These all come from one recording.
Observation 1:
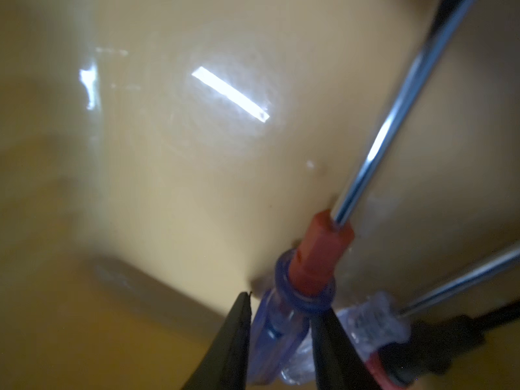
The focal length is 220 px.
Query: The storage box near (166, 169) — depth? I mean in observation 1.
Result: 8 centimetres.
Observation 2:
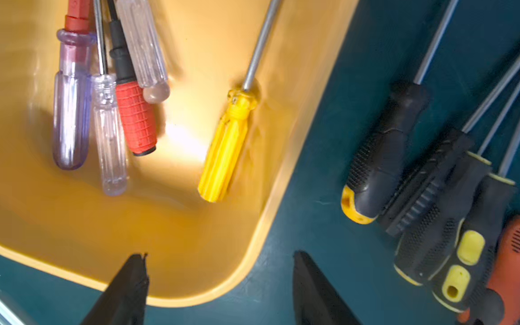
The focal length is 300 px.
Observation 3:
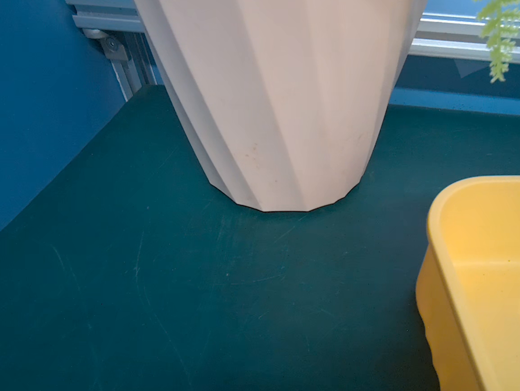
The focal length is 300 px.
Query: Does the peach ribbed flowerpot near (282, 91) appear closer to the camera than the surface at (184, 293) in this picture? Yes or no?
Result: Yes.
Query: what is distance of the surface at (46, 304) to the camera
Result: 20 centimetres.
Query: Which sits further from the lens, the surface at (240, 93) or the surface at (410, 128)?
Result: The surface at (410, 128).
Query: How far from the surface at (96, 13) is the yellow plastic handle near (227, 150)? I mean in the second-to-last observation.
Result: 11 centimetres.
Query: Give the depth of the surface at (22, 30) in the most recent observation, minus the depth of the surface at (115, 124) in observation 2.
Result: 14 centimetres.
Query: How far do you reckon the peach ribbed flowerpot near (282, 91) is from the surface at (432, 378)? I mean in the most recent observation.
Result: 16 centimetres.
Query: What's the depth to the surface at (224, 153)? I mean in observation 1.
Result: 7 centimetres.
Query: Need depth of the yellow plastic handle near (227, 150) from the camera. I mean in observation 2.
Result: 18 centimetres.
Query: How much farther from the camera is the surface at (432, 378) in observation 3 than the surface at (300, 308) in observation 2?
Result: 4 centimetres.
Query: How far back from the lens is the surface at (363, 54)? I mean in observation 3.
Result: 16 centimetres.
